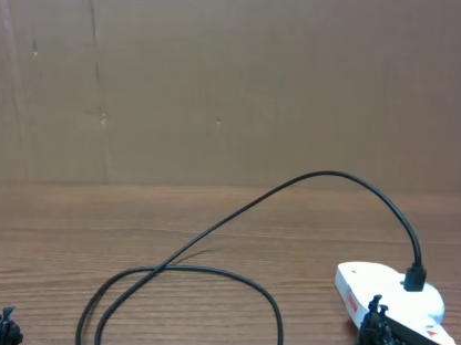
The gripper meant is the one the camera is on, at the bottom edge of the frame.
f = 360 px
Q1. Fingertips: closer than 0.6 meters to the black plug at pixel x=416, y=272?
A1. Yes.

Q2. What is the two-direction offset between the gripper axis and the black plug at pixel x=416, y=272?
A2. Right 0.185 meters; down 0.103 meters.

